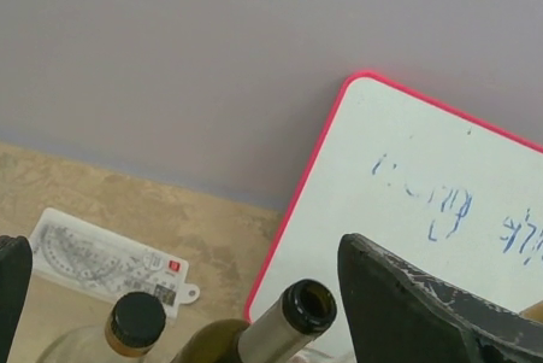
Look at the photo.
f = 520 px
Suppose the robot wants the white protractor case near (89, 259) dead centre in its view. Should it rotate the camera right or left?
left
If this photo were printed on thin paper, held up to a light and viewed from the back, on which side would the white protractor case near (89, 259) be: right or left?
right
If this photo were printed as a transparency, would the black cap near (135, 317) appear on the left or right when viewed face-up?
left
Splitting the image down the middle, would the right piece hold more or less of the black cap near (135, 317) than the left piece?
less
